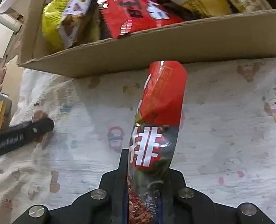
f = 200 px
If I'm looking through this camera, how far away is pixel [0, 186]? No need to be exact. Tell me briefly.

From the lens, pixel [0, 186] is about 288 mm away.

If I'm looking through this camera, how far away is pixel [80, 173]? No need to be exact. Tell me briefly.

From the lens, pixel [80, 173] is about 213 mm away.

If I'm looking through this camera, how far away is pixel [120, 192]? No need to be exact. Tell me briefly.

From the lens, pixel [120, 192] is about 82 mm away.

If I'm looking through this camera, how far away is pixel [93, 5]? No need to be exact. Tell me briefly.

From the lens, pixel [93, 5] is about 188 mm away.

If I'm looking through this camera, how far away is pixel [70, 67]? No need to be exact. Tell me briefly.

From the lens, pixel [70, 67] is about 217 mm away.

